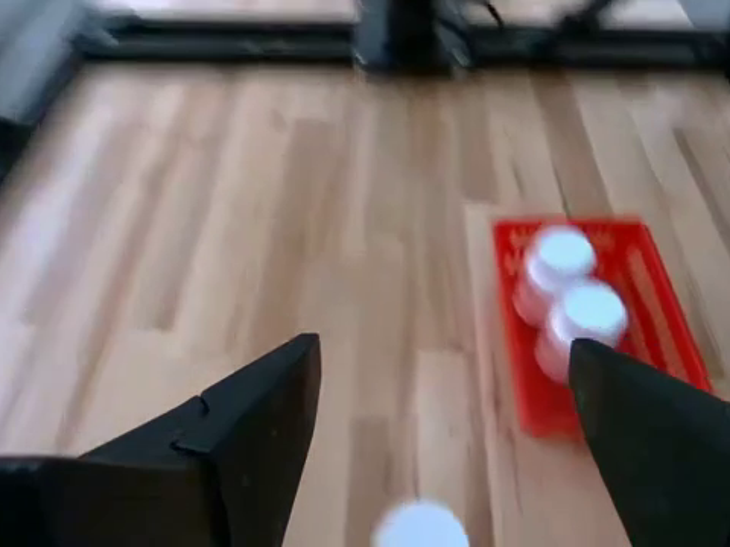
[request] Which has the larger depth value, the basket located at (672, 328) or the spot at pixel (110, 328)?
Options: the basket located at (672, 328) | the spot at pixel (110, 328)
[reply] the spot at pixel (110, 328)
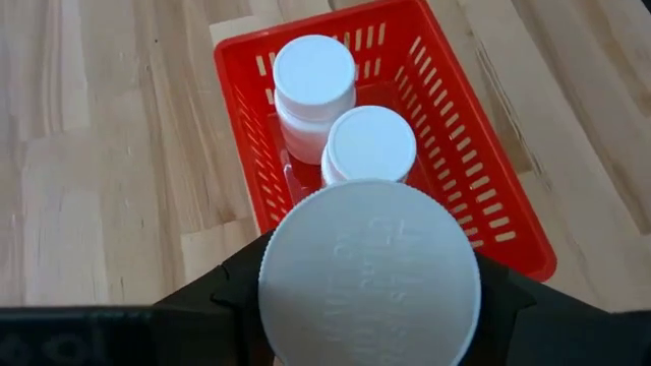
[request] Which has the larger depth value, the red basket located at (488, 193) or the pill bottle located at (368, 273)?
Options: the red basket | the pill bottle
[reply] the red basket
